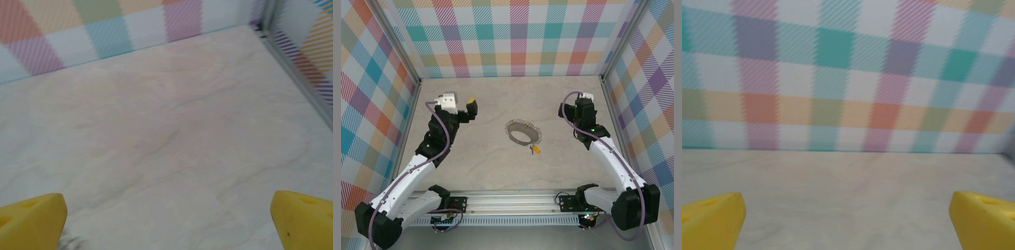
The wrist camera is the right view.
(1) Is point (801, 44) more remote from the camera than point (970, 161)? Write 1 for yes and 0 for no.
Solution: 0
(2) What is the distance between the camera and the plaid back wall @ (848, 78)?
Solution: 21.1 inches
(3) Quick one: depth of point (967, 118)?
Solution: 26.8 inches
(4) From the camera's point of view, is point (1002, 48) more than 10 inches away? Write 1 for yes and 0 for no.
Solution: 1
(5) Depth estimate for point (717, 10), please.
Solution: 16.2 inches
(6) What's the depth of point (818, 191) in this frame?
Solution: 19.6 inches
